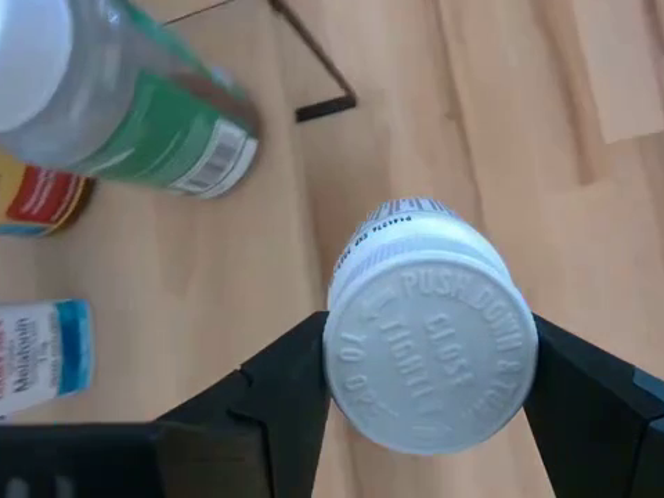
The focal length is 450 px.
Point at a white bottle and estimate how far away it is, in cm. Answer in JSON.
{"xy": [18, 345], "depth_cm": 19.6}
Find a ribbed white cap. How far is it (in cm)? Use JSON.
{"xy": [8, 35], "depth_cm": 11.1}
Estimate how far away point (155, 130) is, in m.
0.153
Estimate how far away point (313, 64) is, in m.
0.372
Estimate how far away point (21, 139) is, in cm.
13.0
